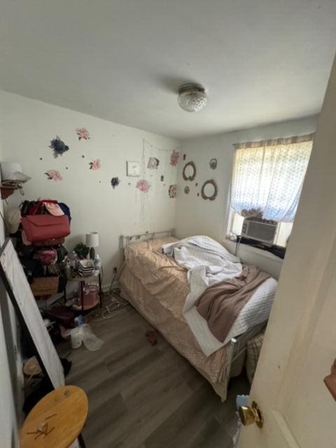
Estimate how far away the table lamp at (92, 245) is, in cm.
228.9
